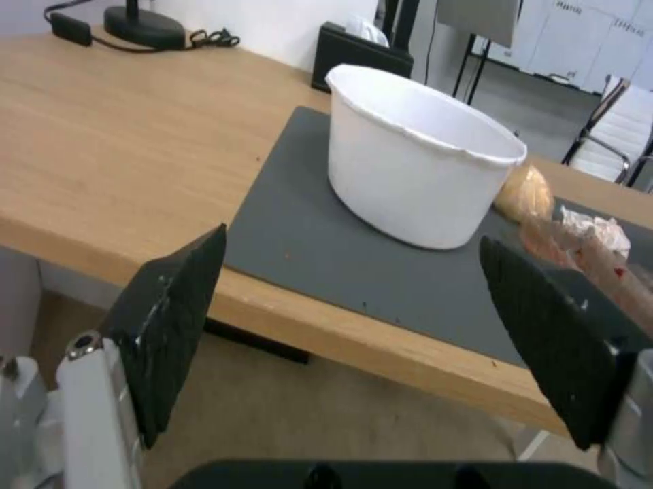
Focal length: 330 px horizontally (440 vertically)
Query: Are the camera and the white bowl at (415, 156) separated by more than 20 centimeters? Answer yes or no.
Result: yes
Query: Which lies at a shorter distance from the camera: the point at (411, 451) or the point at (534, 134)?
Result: The point at (411, 451).
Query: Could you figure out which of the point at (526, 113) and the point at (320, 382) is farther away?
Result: The point at (526, 113) is the farther one.
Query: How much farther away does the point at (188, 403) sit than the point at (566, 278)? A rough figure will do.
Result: Approximately 93 centimeters.
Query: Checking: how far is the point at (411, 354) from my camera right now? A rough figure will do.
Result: Its depth is about 26 centimeters.
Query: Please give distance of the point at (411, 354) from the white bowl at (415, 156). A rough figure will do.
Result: Somewhere around 14 centimeters.
